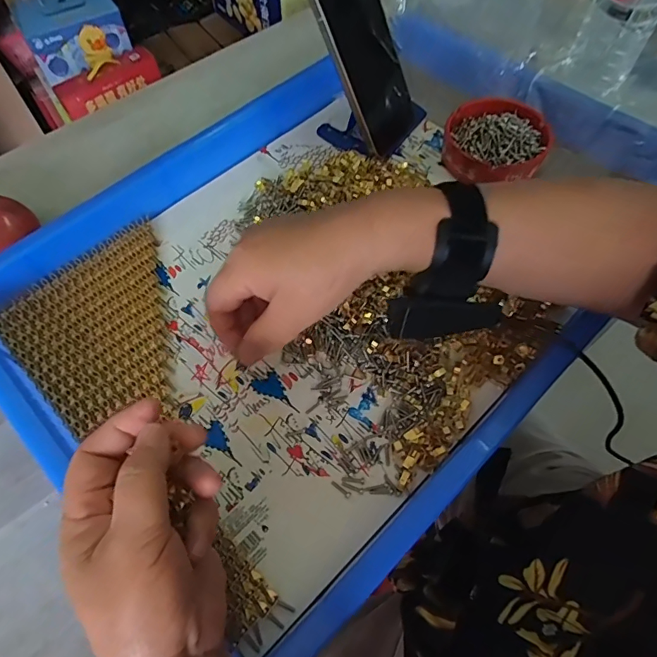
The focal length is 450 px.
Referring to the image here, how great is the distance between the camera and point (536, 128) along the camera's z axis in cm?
46.0

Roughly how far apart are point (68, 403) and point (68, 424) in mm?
17

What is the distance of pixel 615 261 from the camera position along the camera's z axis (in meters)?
0.273

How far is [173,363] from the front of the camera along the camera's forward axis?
35.3cm

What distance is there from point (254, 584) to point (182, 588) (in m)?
0.092

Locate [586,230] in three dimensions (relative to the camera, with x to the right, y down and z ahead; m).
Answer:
(0.147, -0.055, 0.267)

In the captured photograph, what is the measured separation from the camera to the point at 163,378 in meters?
0.343

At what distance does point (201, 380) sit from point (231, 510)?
10.3 cm

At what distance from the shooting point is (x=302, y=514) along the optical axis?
0.963 ft

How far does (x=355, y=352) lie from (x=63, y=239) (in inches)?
10.60

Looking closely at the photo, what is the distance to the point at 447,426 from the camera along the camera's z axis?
318 mm

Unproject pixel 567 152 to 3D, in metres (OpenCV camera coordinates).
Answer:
(0.235, -0.171, 0.464)

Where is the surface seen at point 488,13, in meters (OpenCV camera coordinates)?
(0.204, -0.399, 0.612)

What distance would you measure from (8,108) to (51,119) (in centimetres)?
14.3

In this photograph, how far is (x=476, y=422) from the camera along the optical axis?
0.324m

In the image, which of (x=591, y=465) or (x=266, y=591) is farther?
(x=591, y=465)

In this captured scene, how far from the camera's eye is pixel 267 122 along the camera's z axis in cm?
48.0

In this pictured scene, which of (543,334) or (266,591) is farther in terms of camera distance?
(543,334)

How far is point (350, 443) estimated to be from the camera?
0.318m

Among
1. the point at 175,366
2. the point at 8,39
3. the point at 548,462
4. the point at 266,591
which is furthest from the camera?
the point at 8,39

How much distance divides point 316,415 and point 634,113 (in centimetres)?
41.1

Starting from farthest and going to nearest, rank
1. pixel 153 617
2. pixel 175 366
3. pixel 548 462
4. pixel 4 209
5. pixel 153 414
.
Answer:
pixel 548 462 > pixel 4 209 > pixel 175 366 > pixel 153 414 > pixel 153 617

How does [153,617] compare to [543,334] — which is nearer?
[153,617]
